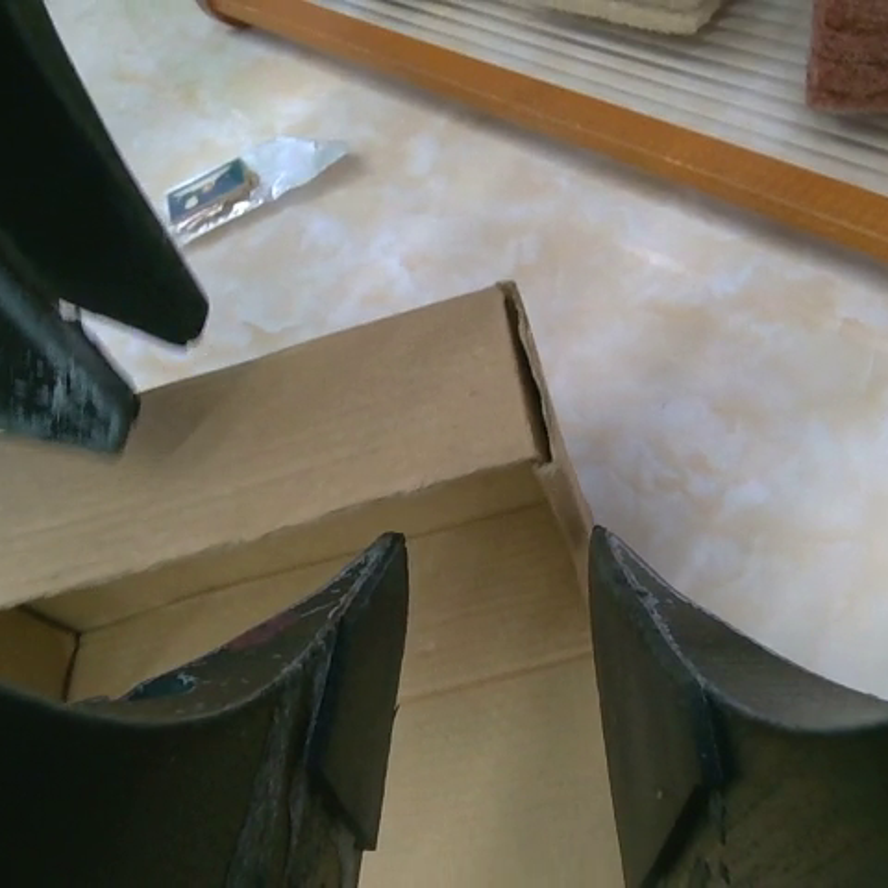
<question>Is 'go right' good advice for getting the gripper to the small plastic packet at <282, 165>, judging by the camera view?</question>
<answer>No</answer>
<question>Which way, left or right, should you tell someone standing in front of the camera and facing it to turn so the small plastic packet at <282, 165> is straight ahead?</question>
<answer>Right</answer>
